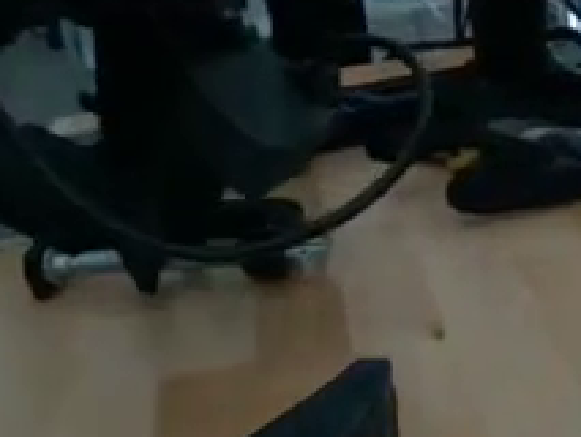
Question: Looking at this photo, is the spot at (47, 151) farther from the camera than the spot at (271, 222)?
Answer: No

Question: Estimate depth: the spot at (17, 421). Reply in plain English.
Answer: About 40.1 centimeters.

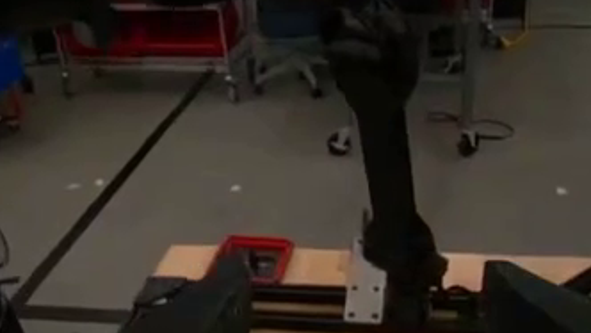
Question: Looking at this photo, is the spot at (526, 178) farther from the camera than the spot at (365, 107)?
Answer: Yes

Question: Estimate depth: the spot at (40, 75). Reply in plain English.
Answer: About 434.6 centimeters.

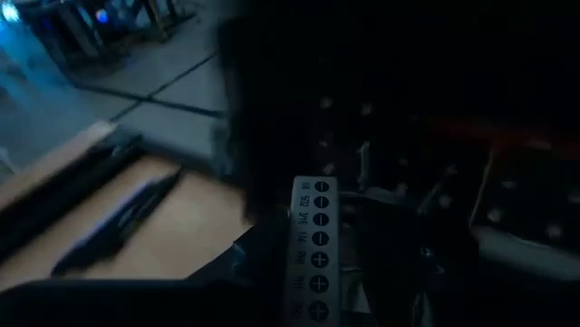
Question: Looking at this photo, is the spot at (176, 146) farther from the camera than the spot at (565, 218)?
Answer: Yes

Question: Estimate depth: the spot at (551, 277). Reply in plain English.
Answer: About 20.1 centimeters.

